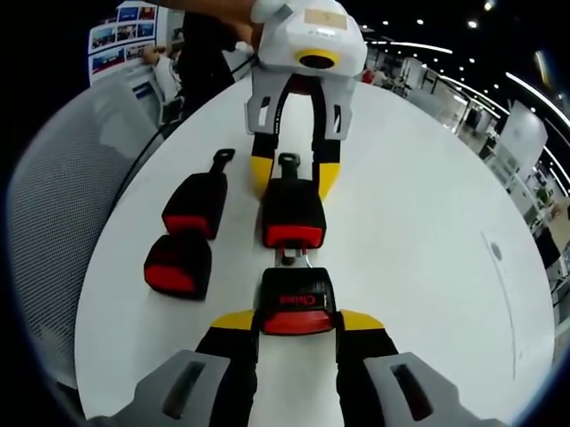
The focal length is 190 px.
Along the viewing direction, how far away is pixel x=261, y=353?
A. 16.8 centimeters
B. 11.0 centimeters
B

Which of these two is further from the camera: pixel x=383, y=111, pixel x=234, y=190?
A. pixel x=383, y=111
B. pixel x=234, y=190
A

I need to know: is pixel x=387, y=325 over 7 centimeters from the camera?
A. Yes
B. No
A

Which one is closer up, pixel x=376, y=135 or pixel x=268, y=251?
A. pixel x=268, y=251
B. pixel x=376, y=135
A

Looking at this photo, what's the depth of pixel x=148, y=177?
A. 42.9 centimeters
B. 10.8 centimeters
C. 85.3 centimeters
D. 21.5 centimeters
D

